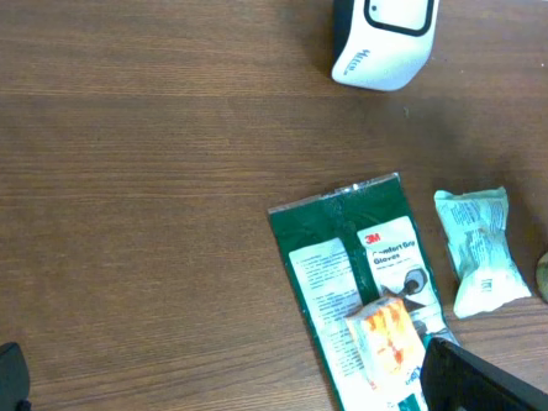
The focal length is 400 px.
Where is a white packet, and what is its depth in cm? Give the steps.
Position in the image: (474, 211)
Edges: (472, 192), (493, 309)
Size in the image = sqrt((493 - 472)^2 + (309 - 192)^2) = 119 px
True size ≈ 11.4 cm
Depth = focal length * true size / size in the image = 400 * 11.4 / 119 = 38.3 cm
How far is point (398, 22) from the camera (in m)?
0.386
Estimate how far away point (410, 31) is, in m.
0.387
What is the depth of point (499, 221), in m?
0.385
